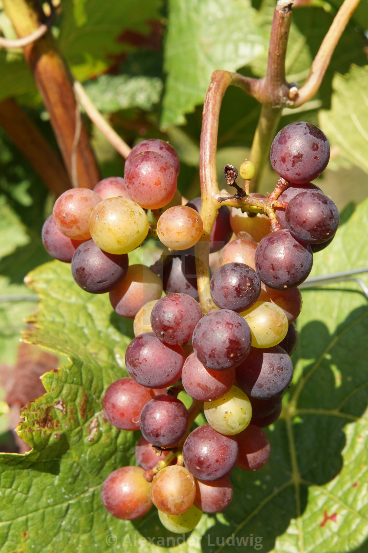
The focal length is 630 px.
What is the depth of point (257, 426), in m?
0.186
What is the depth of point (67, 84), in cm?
24.2
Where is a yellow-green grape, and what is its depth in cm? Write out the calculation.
Position in the image: (118, 225)
Opposite edges: (89, 221), (148, 229)
Apparent span = √((148 - 89)² + (229 - 221)²) = 60 px
Physical span ≈ 1.6 cm
Distance = focal length × physical span / apparent span = 630 × 1.6 / 60 = 16.8 cm
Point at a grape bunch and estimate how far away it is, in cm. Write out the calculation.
Position in the image: (194, 338)
Opposite edges: (172, 528), (288, 125)
Apparent span = √((288 - 172)² + (528 - 125)²) = 419 px
Physical span ≈ 11.2 cm
Distance = focal length × physical span / apparent span = 630 × 11.2 / 419 = 16.8 cm
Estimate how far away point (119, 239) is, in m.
0.164
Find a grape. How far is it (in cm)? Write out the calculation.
Position in the image: (300, 152)
Opposite edges: (288, 179), (311, 124)
Apparent span = √((311 - 288)² + (179 - 124)²) = 60 px
Physical span ≈ 1.5 cm
Distance = focal length × physical span / apparent span = 630 × 1.5 / 60 = 15.8 cm
